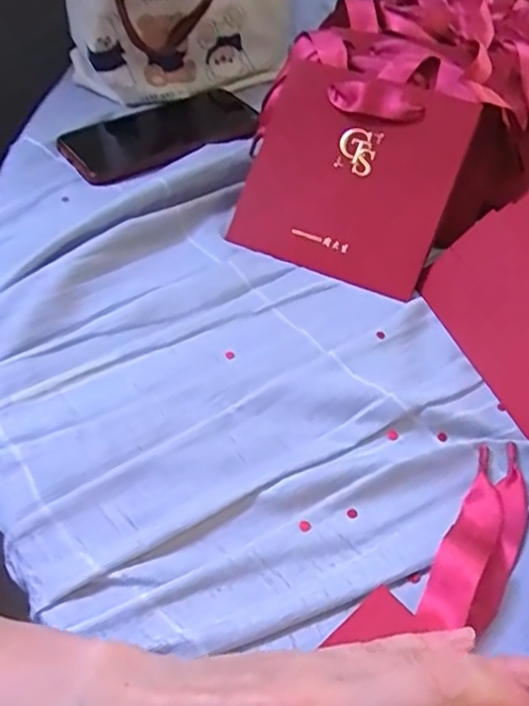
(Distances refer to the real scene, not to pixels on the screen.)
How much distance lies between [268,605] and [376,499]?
72 mm

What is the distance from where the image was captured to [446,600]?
0.255 metres

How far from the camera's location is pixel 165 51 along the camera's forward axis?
0.548 m

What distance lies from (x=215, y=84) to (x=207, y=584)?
48.0 centimetres

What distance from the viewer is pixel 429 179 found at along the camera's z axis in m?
0.398

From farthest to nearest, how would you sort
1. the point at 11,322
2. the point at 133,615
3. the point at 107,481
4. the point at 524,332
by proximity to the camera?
the point at 11,322
the point at 524,332
the point at 107,481
the point at 133,615

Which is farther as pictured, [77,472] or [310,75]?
[310,75]

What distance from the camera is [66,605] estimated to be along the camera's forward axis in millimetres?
276

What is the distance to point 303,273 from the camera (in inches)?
16.39

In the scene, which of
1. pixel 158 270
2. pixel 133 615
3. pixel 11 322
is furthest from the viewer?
pixel 158 270

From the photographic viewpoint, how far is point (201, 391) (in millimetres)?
349

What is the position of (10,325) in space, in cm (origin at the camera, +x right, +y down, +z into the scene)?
(-14.9, -1.7, 37.7)

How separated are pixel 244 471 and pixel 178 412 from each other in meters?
0.053

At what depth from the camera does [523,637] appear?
0.259 meters

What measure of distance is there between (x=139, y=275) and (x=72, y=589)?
205 millimetres

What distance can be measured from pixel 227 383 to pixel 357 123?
0.204 meters

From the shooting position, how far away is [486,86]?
414 millimetres

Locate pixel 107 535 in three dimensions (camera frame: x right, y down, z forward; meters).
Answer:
(-0.073, 0.085, 0.296)

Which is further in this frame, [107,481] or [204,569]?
[107,481]

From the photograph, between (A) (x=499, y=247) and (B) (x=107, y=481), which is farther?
(A) (x=499, y=247)

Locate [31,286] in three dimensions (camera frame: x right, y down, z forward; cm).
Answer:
(-14.4, -4.2, 39.4)

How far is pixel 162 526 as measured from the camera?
293 mm

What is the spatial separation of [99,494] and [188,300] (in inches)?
5.48
